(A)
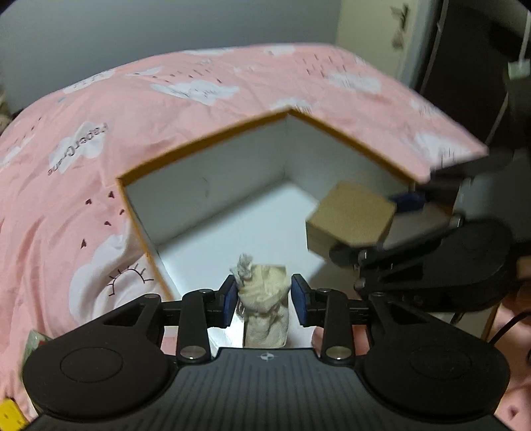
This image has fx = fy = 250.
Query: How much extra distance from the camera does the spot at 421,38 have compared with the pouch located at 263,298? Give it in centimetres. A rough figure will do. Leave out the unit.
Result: 116
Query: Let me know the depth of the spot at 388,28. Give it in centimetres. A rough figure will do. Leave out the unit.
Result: 148
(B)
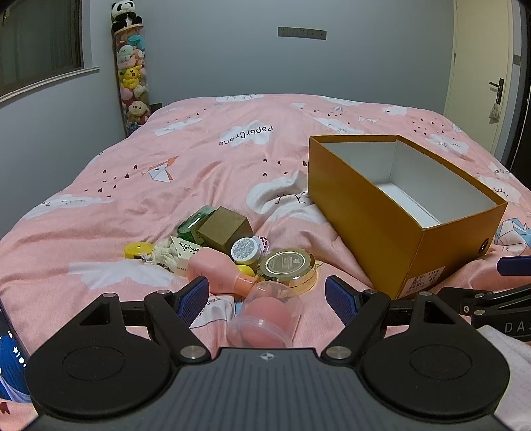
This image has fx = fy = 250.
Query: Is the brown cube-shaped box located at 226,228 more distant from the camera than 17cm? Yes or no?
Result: yes
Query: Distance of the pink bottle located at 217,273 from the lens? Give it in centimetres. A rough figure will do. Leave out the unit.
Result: 28
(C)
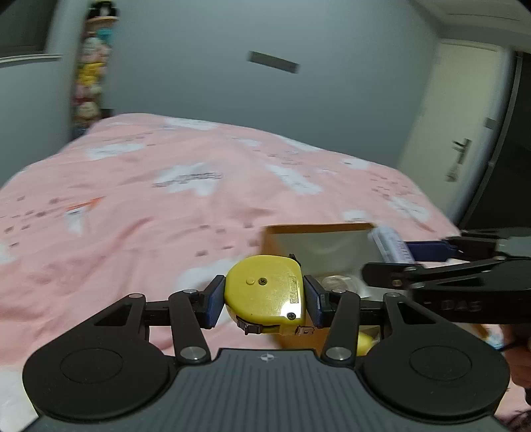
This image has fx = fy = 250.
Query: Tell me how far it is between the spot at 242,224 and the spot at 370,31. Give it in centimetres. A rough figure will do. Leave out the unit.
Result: 243
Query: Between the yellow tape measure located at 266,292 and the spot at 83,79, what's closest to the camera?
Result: yellow tape measure located at 266,292
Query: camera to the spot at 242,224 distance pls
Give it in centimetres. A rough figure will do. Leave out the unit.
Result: 55
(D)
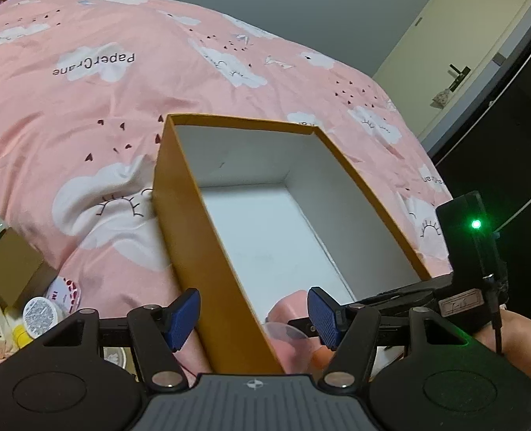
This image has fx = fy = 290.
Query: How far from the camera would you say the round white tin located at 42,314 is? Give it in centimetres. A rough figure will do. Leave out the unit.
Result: 19
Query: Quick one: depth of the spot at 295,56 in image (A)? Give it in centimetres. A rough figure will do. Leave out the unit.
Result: 88
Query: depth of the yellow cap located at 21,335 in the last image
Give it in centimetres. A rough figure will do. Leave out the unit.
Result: 18
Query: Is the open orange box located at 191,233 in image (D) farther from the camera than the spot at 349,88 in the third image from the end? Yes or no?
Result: no
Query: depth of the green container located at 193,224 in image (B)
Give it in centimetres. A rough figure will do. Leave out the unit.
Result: 39
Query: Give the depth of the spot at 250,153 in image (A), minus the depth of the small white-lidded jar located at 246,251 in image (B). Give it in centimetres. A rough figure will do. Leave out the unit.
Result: -5
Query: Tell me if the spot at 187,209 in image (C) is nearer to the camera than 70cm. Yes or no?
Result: yes
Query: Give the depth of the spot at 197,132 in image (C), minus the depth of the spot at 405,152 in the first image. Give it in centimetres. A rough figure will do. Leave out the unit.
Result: 46
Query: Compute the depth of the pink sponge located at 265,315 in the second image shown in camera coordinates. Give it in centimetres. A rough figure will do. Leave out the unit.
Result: 23
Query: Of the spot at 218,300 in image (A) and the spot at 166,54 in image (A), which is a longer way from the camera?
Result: spot at 166,54 in image (A)
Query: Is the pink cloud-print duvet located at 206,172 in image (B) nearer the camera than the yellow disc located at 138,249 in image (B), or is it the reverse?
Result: yellow disc
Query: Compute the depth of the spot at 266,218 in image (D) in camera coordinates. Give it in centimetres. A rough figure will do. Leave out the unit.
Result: 42
